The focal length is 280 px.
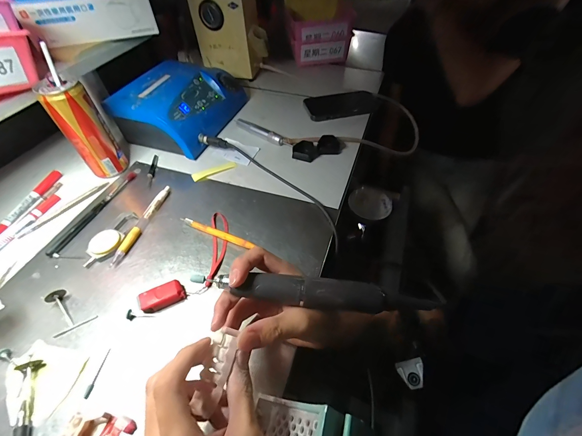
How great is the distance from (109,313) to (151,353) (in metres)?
0.072

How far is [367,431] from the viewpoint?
0.338 meters

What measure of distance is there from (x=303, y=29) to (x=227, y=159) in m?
0.425

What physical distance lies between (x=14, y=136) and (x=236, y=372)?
1.845ft

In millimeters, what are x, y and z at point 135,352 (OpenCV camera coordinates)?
(-158, 137, 284)

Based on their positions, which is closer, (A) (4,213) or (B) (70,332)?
(B) (70,332)

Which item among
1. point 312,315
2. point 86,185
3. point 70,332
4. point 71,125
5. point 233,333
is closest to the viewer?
point 233,333

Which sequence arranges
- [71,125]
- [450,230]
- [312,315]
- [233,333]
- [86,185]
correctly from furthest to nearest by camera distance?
[450,230]
[86,185]
[71,125]
[312,315]
[233,333]

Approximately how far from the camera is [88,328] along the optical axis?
0.979ft

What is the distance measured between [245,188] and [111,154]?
0.221 meters

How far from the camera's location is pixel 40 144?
503 millimetres

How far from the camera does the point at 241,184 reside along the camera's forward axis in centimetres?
45.2

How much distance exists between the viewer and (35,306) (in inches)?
12.59

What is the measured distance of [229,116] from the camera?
1.835 feet

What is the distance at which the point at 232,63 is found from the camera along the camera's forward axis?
66.3cm

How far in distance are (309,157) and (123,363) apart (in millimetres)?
377

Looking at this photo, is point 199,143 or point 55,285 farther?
point 199,143

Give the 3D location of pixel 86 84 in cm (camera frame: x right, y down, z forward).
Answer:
(-36.8, -23.9, 50.0)

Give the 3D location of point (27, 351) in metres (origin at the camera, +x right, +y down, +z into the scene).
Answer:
(-0.270, 0.137, 0.285)

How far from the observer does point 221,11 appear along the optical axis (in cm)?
58.3

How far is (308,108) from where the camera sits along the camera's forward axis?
1.958ft

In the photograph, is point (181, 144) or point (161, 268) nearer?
point (161, 268)

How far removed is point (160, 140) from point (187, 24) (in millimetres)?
364
